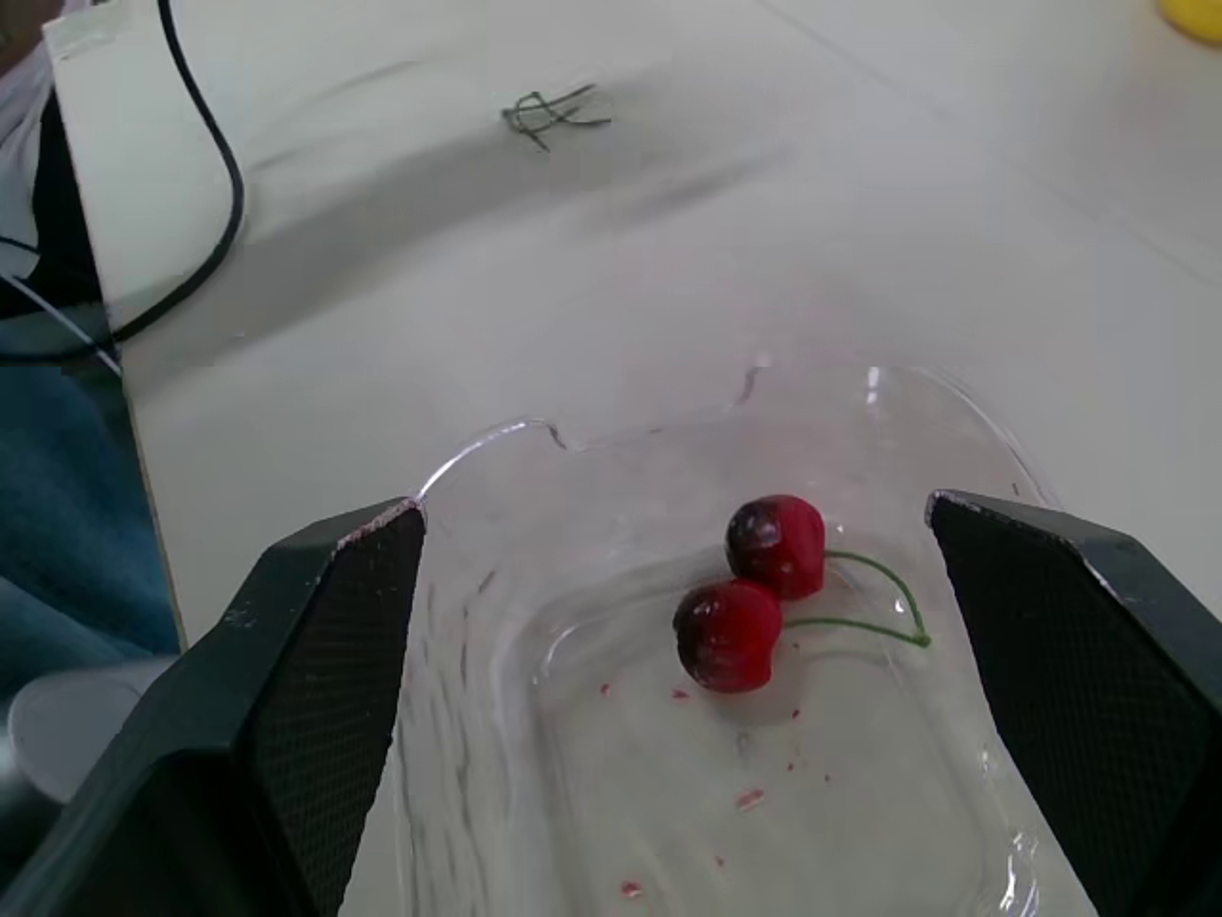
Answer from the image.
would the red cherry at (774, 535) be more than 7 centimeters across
no
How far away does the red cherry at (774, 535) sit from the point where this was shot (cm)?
About 21.9 centimeters from the camera.
